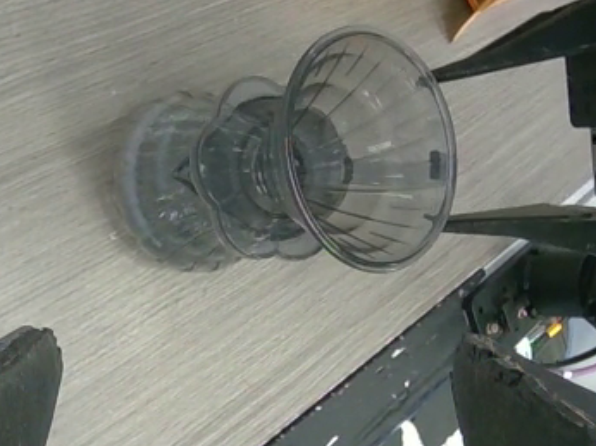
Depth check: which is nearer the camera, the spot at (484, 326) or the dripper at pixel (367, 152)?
The dripper at pixel (367, 152)
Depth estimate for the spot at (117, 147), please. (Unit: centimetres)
39.5 cm
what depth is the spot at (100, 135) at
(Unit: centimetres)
39.3 cm
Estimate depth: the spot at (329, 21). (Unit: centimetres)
51.4 cm
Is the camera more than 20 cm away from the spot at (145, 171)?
Yes
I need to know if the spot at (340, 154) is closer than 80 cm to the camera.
Yes
